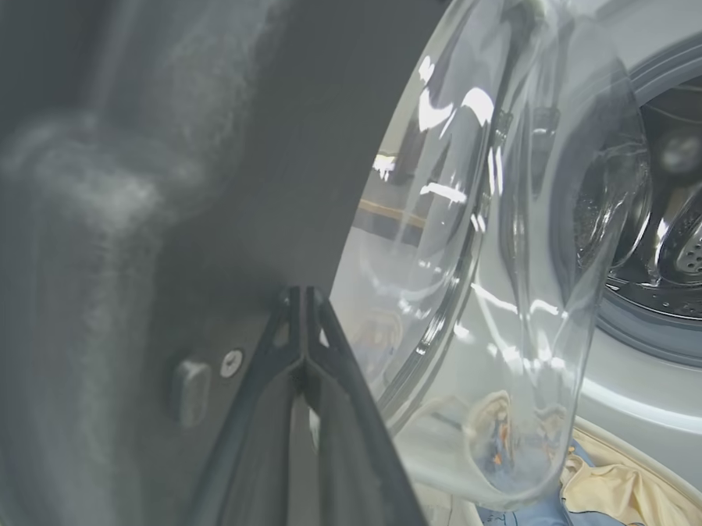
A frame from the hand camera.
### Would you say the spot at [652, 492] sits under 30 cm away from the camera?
no

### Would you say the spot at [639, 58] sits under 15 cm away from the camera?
no

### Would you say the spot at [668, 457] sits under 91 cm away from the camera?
yes

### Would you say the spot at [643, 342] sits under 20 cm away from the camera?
no

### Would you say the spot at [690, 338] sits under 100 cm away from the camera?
yes

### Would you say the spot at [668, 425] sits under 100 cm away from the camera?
yes

